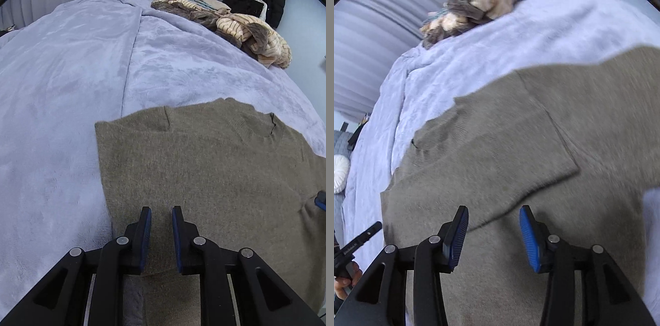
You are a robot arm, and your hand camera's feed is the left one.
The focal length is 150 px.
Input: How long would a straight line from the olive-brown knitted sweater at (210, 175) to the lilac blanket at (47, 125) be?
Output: ~20.9 centimeters
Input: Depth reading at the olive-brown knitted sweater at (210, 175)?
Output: Maybe 16.7 centimeters.
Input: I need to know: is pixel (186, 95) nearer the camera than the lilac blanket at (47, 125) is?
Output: No
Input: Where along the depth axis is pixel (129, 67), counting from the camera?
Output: Roughly 22.2 centimeters.
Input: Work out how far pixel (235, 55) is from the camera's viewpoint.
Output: Close to 30.9 centimeters.
